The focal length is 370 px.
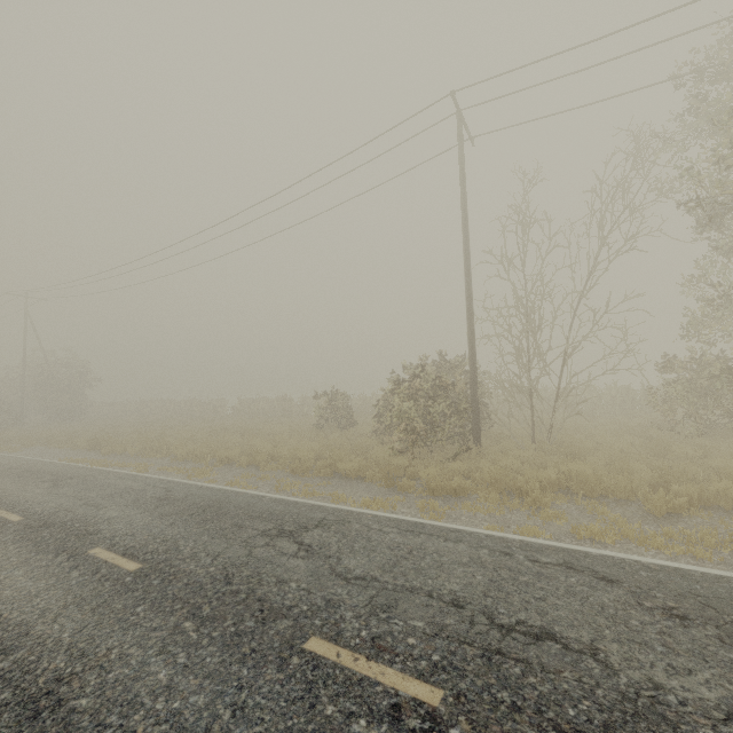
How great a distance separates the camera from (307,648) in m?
3.84

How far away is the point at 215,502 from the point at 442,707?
7.18 meters

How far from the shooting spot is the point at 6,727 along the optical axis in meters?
3.21

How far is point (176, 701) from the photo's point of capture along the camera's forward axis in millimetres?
3330

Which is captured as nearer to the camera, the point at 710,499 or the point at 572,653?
the point at 572,653

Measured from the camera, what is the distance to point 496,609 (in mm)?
4281

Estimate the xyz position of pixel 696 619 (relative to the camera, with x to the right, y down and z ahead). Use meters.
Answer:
(3.59, 2.74, 3.98)

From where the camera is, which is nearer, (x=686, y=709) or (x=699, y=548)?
(x=686, y=709)

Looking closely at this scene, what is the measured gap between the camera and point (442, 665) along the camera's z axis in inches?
138

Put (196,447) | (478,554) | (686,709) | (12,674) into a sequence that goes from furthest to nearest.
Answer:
(196,447), (478,554), (12,674), (686,709)

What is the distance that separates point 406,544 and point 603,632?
2910 mm

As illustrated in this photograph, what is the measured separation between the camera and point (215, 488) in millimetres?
10133

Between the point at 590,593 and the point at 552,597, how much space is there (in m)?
0.48

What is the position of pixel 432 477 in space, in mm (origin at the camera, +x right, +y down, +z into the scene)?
(1649, 2768, 9180)

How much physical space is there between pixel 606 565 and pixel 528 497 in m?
2.77

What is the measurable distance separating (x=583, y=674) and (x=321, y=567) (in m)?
3.40

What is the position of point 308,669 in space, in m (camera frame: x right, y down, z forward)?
(-0.56, 2.96, 3.58)

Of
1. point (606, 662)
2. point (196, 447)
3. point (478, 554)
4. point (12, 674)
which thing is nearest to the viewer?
point (606, 662)

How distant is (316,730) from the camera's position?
297 centimetres

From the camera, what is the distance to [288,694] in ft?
10.9

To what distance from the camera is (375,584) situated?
4934mm

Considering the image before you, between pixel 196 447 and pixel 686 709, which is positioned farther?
pixel 196 447
